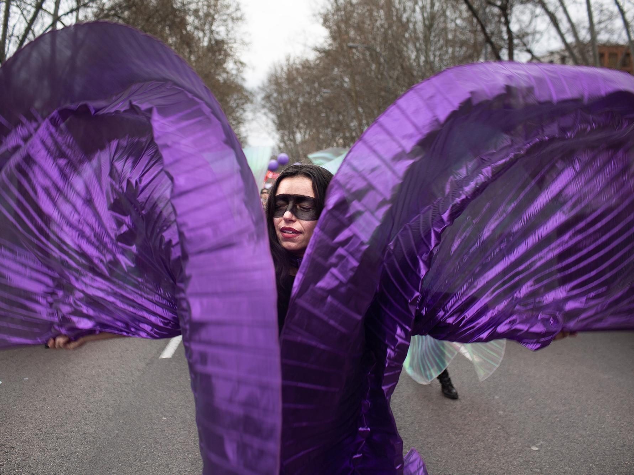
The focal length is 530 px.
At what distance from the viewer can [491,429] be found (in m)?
3.53

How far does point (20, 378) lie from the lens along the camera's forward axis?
4.39 m

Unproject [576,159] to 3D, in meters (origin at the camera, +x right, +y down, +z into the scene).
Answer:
(0.92, -0.28, 1.87)

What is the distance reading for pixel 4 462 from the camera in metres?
2.95

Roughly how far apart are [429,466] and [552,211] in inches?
70.5

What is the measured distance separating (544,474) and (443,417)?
87 cm

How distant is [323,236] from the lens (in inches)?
55.5

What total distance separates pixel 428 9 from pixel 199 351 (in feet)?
60.9

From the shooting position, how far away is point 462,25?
18191 mm

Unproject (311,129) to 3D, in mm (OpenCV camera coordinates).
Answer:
(-432, -8039, 39186)

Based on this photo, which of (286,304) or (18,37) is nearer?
(286,304)

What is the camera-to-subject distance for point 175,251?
140 cm

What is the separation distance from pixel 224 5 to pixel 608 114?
2340 centimetres

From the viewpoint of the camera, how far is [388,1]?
60.2 ft

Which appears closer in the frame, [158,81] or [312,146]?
[158,81]

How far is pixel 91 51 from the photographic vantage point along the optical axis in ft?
4.60

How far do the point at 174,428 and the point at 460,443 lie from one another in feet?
6.10

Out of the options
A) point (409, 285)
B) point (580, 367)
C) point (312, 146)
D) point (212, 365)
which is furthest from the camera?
point (312, 146)

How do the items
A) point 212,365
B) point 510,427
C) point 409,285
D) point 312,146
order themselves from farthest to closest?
point 312,146 → point 510,427 → point 409,285 → point 212,365

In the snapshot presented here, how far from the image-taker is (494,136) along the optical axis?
5.06 ft

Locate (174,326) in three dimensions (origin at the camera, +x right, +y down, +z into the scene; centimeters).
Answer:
(-51, 32, 186)

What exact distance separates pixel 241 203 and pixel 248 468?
569mm
